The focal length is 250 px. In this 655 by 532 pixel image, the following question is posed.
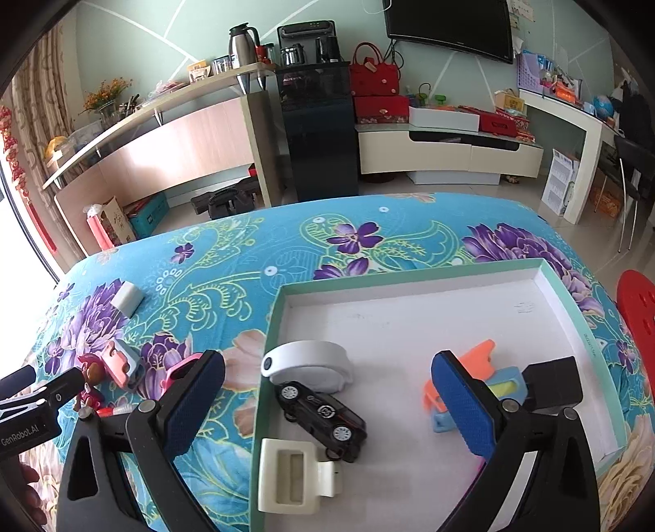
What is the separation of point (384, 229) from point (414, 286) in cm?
10.5

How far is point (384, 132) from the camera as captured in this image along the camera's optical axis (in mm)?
1031

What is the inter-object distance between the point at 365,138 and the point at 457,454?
1234mm

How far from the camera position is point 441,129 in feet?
3.41

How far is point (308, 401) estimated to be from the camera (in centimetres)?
14.6

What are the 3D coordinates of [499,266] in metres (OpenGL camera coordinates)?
(0.176, 0.015, -0.210)

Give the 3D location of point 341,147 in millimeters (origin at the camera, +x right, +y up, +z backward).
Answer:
(72, 636, -1065)

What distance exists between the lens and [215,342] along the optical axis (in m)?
0.22

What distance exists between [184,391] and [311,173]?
121.9 centimetres

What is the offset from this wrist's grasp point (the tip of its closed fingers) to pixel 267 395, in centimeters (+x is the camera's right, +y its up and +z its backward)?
(-4.3, -4.5, -3.4)

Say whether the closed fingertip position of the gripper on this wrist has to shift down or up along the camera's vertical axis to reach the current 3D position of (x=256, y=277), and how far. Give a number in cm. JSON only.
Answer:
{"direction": "up", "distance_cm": 4.1}

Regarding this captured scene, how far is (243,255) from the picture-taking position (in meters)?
0.30

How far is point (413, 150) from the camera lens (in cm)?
110.0

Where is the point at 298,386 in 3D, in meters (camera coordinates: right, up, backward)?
(-0.019, -0.069, -0.154)

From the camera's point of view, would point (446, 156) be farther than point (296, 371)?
Yes

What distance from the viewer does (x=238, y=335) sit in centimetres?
22.7

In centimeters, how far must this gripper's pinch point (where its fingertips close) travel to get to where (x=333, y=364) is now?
3.2

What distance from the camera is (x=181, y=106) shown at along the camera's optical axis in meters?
1.07

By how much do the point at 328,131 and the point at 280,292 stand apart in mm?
1050

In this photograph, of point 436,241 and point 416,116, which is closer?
point 436,241

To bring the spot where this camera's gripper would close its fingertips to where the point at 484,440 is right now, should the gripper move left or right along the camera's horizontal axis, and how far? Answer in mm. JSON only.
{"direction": "right", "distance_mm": 49}

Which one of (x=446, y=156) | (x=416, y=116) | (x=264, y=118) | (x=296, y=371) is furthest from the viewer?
(x=446, y=156)

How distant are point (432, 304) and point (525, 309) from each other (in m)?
0.11

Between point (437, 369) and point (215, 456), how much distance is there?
172mm

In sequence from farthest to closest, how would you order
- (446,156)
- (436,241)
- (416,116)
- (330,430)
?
(446,156) → (416,116) → (436,241) → (330,430)

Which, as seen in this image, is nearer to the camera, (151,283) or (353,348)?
(353,348)

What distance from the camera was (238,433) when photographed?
0.16 metres
